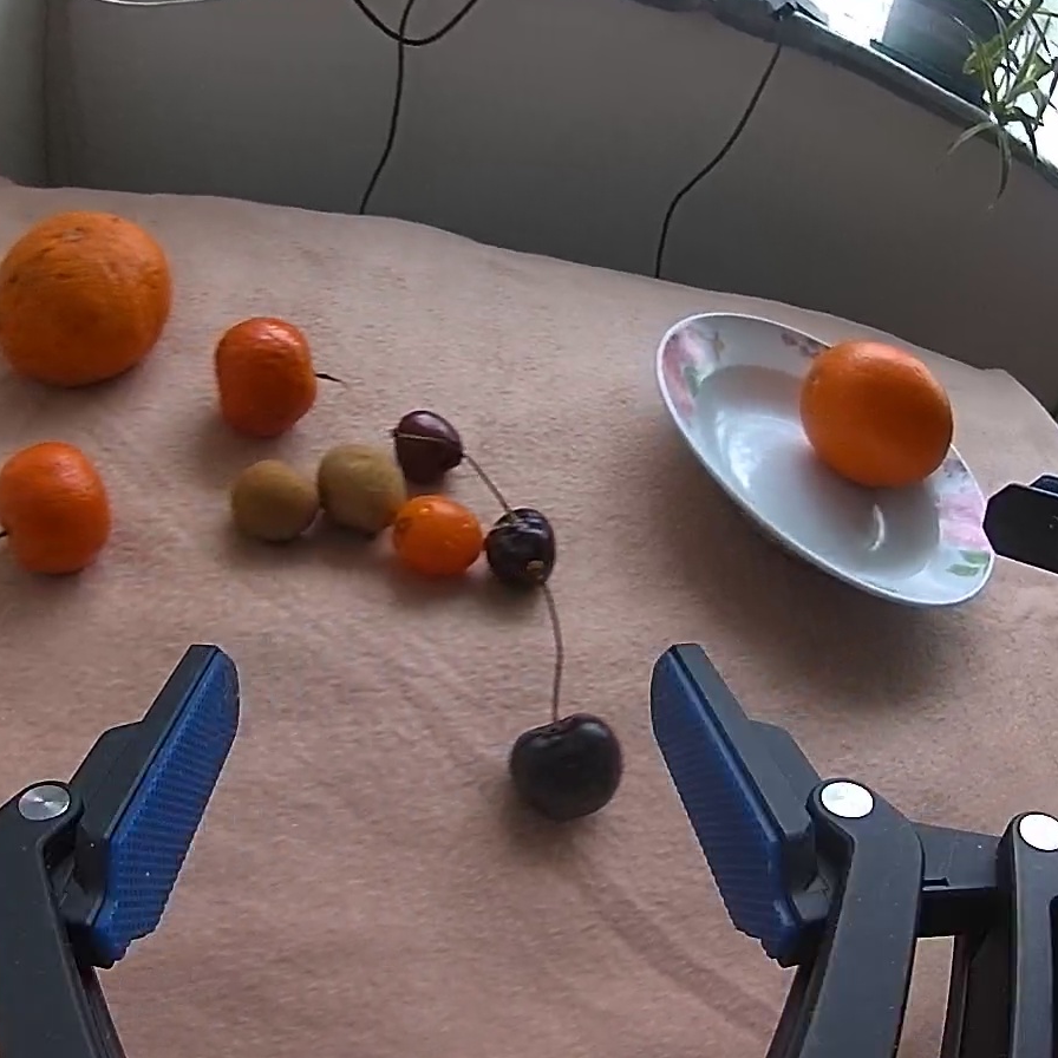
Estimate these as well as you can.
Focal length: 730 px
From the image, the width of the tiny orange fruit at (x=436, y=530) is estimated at 2.8 cm.
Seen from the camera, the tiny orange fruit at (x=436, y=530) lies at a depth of 21.4 cm.
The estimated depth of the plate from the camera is 32.2 cm.
